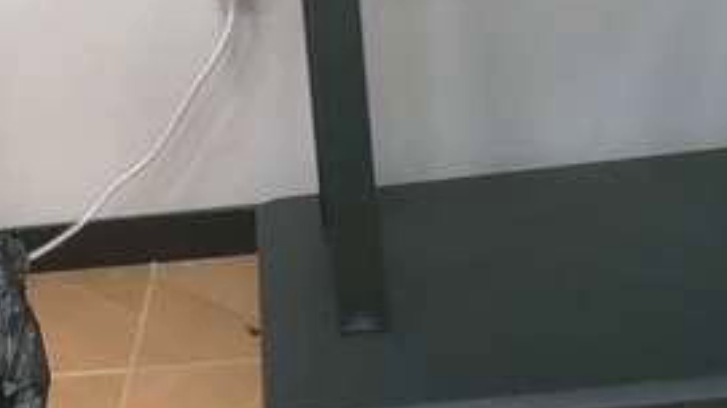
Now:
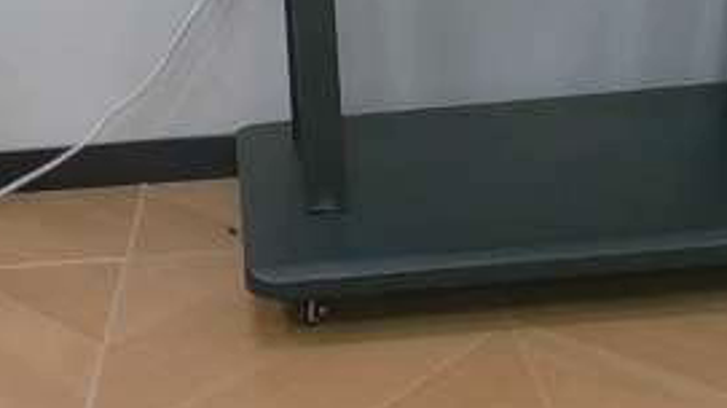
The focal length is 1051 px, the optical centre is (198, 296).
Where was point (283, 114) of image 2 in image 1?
[310, 187]
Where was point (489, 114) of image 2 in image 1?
[552, 182]
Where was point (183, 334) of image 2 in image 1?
out of view
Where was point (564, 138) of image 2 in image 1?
[646, 218]
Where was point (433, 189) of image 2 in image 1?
[490, 295]
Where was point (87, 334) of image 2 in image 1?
out of view
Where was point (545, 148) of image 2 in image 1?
[624, 234]
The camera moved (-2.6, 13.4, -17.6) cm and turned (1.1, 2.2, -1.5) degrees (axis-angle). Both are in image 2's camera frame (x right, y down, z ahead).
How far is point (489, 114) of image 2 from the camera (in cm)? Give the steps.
Match in image 1: (552, 182)
Lens distortion: small
With the camera's turn undone = (552, 182) rotated by (-1.1, -2.2, 1.5) degrees = (510, 212)
Disparity in y = 212 - 114 = 98 px
Pixels from centre = 212 - 296 = -84 px
Depth = (focal length * move down - pixels from centre * move ahead) / disparity = (1051 * 13.4 - (-84) * (-17.6)) / 98 = (14083.4 - 1478.4) / 98 = 12605 / 98 = 128.6 cm
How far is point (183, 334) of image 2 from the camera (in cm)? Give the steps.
Match in image 1: out of view, so can't triangulate
Depth ~ 104.4 cm
